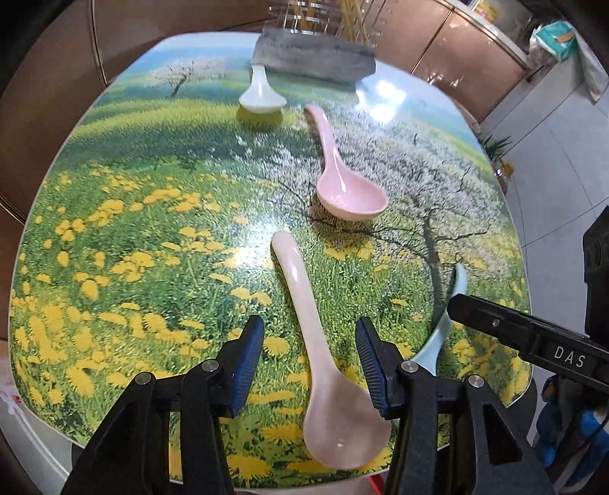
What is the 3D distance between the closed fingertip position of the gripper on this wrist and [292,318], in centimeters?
1.1

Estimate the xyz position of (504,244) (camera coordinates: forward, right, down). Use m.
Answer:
(0.226, 0.254, -0.021)

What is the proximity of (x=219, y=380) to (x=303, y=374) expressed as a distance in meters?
0.068

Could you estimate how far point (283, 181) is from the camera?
0.546 ft

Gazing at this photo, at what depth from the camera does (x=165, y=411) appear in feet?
0.180

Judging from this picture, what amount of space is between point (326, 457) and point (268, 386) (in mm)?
53

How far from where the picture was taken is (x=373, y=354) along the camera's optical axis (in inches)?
3.15

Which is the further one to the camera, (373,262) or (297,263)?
(373,262)

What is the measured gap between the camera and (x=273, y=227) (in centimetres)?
15.2

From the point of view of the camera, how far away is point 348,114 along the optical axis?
0.711 ft

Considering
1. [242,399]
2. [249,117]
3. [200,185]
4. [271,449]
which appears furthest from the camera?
[249,117]

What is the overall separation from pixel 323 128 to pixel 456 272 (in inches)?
6.82

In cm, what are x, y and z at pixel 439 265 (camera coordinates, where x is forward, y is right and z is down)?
(17.9, 11.2, 0.5)

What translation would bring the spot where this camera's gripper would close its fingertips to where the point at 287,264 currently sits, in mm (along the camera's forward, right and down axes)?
(3, -13, -32)

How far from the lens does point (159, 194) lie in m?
0.138

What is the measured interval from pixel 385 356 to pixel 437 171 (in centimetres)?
23.3

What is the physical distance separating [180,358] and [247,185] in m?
0.123

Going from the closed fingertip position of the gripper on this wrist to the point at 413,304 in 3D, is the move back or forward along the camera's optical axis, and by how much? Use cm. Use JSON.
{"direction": "forward", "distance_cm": 3.0}

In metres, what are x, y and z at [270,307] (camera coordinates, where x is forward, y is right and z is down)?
(0.134, -0.023, 0.028)

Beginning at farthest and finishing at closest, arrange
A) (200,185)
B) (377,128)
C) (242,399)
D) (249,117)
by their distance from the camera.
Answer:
1. (377,128)
2. (249,117)
3. (200,185)
4. (242,399)

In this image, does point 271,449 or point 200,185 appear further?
point 200,185

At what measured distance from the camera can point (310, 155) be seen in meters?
0.181

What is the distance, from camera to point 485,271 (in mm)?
196

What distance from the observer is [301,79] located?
0.729ft

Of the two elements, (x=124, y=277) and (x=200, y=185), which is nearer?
(x=124, y=277)

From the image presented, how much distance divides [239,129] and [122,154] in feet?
0.359

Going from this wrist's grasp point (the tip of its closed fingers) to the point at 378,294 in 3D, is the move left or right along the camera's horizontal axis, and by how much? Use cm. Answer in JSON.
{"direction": "right", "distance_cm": 4.8}
